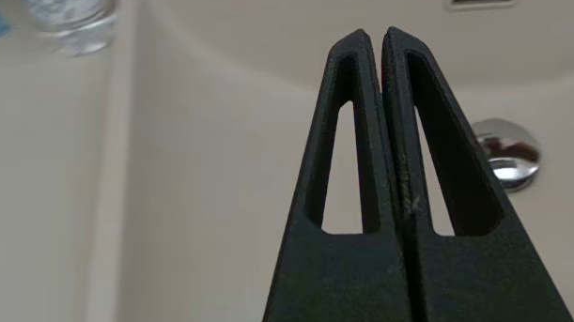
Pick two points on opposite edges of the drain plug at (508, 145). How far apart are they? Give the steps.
Actual span ≈ 6.3 cm
Edges: (495, 118), (529, 184)
Apparent span = sqrt((529 - 495)^2 + (184 - 118)^2) = 74 px
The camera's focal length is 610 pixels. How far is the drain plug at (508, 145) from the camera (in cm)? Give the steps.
Distance from the camera = focal length * actual span / apparent span = 610 * 6.3 / 74 = 51.9 cm
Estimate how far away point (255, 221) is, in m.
0.429
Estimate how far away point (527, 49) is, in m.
0.553
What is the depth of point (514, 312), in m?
0.074
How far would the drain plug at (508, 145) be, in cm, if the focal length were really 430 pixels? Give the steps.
Distance from the camera = focal length * actual span / apparent span = 430 * 6.3 / 74 = 36.6 cm
